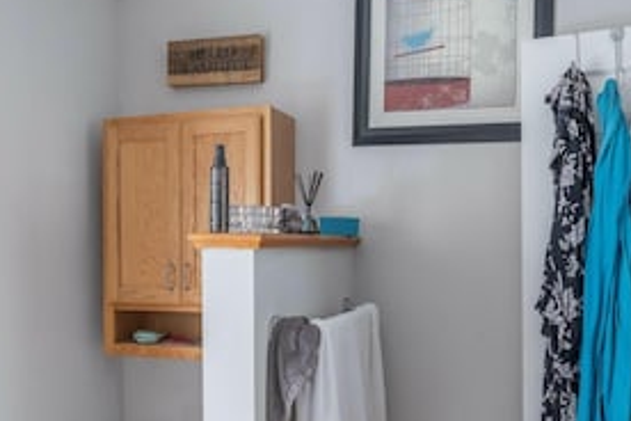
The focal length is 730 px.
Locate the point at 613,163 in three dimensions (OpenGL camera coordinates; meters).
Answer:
(0.72, 0.10, -1.93)

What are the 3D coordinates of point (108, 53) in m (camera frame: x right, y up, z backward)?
(-0.74, 0.55, -2.60)

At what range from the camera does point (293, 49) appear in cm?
250

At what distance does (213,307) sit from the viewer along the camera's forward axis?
4.95ft

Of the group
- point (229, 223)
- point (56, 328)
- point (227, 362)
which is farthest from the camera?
point (56, 328)

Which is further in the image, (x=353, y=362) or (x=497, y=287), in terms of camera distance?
(x=497, y=287)

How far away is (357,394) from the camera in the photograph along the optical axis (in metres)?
1.84

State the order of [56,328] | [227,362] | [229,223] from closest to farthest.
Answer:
1. [227,362]
2. [229,223]
3. [56,328]

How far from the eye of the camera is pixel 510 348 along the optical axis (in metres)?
2.23

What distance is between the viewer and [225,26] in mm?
2567

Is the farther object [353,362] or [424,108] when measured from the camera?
[424,108]

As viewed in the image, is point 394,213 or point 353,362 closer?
point 353,362

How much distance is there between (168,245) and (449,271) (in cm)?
88

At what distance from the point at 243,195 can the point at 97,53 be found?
2.56 feet

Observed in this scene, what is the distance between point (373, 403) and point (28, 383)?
1.03m

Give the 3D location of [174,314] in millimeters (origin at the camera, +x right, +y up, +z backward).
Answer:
(-495, -365, -2479)

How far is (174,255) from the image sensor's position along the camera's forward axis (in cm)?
229

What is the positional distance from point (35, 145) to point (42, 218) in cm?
22

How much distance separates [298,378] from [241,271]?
0.94 ft

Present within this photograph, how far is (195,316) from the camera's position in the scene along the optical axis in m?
2.44

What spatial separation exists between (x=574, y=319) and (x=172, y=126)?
4.28ft

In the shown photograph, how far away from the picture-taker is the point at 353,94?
2418 millimetres

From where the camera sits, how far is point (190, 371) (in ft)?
8.15
